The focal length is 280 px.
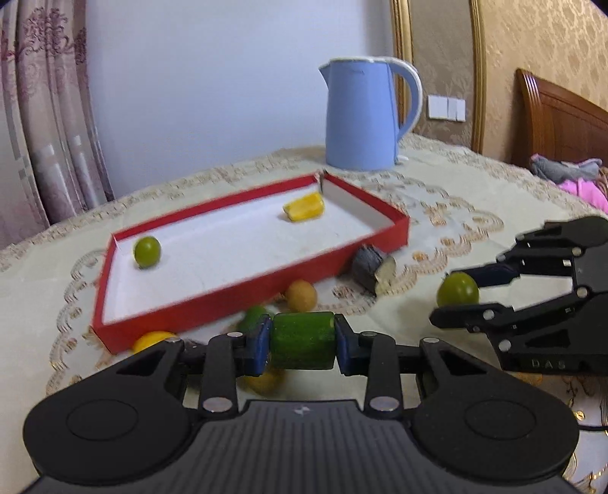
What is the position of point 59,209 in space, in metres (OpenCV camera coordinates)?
(-0.761, -0.136, 0.640)

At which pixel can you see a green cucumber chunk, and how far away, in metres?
(303,345), 0.132 metres

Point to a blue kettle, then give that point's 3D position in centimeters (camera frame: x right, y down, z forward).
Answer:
(362, 113), at (11.4, -26.2, 48.4)

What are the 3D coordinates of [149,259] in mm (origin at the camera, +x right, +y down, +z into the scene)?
(-168, 8, 283)

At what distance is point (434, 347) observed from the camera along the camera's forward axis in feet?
0.289

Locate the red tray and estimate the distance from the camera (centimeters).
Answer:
[213,304], 21.0 centimeters

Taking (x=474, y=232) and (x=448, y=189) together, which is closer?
(x=474, y=232)

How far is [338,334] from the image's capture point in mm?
126

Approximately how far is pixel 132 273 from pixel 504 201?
1.885 ft

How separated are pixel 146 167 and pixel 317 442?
1.314 metres

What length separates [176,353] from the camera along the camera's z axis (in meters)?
0.085

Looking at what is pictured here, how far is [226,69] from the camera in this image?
0.917 metres

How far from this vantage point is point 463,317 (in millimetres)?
161

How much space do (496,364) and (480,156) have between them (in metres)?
0.689

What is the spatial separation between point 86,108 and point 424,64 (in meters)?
1.352

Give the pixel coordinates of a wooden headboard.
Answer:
(559, 125)

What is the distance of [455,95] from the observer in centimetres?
86.5

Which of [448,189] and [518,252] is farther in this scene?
[448,189]

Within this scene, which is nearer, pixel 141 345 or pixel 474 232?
pixel 141 345

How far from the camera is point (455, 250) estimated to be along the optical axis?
292 mm

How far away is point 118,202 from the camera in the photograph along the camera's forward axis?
48.9 cm
